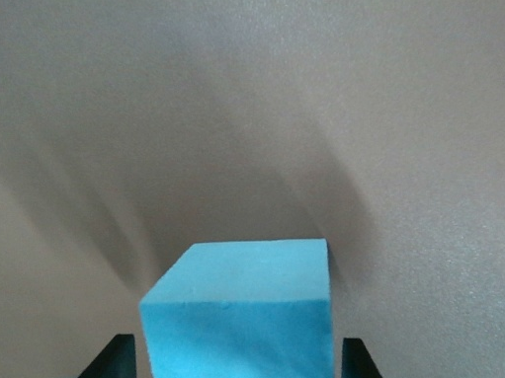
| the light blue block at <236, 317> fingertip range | 5.6 cm |
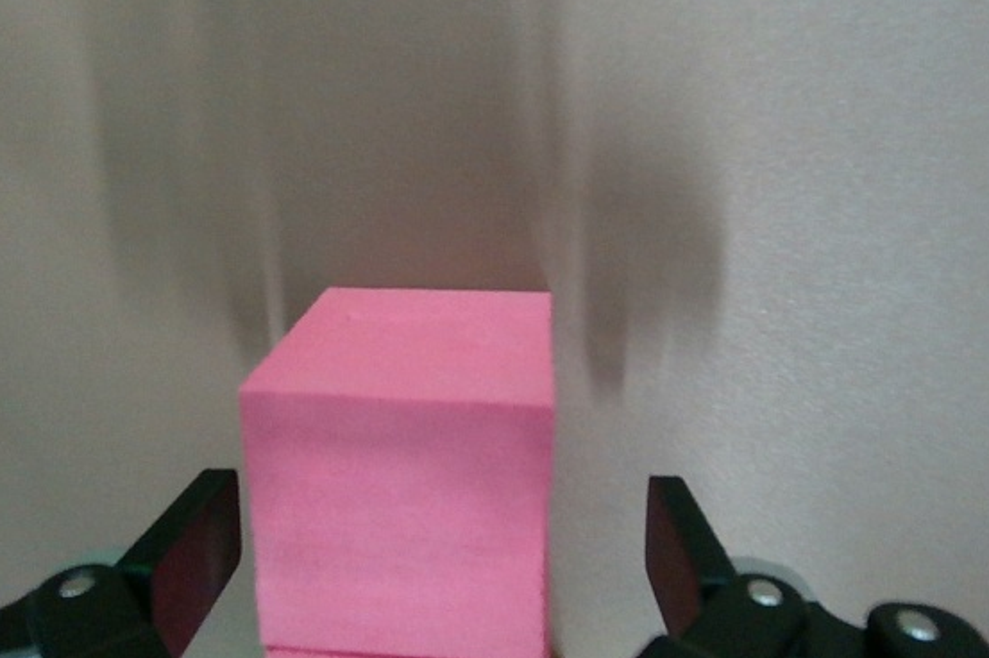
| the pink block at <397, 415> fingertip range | 5.2 cm |
